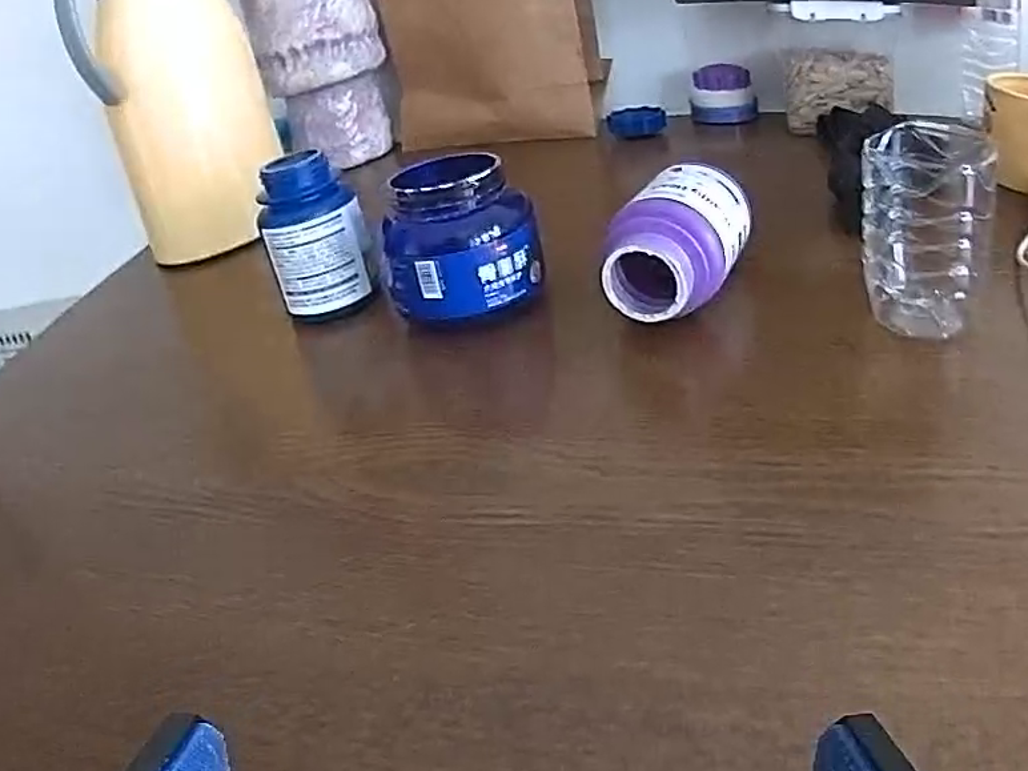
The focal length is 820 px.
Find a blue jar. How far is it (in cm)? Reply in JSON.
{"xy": [464, 240], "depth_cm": 40.1}
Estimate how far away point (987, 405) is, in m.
0.313
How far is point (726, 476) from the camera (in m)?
0.309
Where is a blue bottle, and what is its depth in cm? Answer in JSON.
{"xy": [314, 235], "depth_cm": 44.5}
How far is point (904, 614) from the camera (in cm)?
24.1
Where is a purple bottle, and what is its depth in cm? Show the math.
Pixel: (675, 245)
Opposite edges: (628, 201), (722, 288)
Apparent span = sqrt((722 - 628)^2 + (288 - 201)^2) = 128 px
Physical span: about 6.2 cm
Distance from the camera = focal length * physical span / apparent span = 820 * 6.2 / 128 = 39.7 cm
